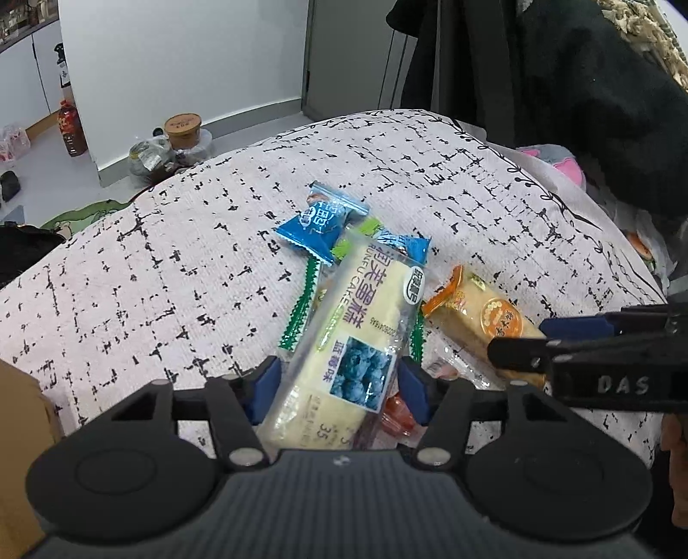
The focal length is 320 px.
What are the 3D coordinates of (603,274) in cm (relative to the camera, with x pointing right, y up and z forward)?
(24.2, 1.1, 22.0)

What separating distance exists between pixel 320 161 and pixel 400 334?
0.177m

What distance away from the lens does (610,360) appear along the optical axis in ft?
0.267

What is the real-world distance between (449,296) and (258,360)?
12.5 centimetres

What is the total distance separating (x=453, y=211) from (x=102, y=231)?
0.972 ft

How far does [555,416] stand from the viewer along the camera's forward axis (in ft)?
0.224

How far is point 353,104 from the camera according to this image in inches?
42.09

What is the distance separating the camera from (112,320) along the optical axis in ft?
0.604

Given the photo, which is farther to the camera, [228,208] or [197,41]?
[197,41]

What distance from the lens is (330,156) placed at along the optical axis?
278mm

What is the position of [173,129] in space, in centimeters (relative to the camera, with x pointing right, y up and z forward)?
(-56.6, 53.6, 88.2)

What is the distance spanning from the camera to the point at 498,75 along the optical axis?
0.851 feet

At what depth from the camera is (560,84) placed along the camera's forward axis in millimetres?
239

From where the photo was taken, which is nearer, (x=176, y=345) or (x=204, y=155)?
(x=176, y=345)

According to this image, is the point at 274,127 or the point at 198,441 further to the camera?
the point at 274,127

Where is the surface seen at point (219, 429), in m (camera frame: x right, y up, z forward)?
(-0.029, -0.034, 0.068)

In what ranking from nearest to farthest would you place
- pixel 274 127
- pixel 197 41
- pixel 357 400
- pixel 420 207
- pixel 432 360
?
pixel 357 400
pixel 432 360
pixel 420 207
pixel 197 41
pixel 274 127

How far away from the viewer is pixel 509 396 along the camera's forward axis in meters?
0.081

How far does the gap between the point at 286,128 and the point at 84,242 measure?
1189 mm

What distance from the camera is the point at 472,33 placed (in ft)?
0.861

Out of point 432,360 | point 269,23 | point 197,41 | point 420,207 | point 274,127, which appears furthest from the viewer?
point 274,127

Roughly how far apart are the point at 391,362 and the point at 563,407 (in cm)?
8.8

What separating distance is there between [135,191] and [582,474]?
122.7 cm
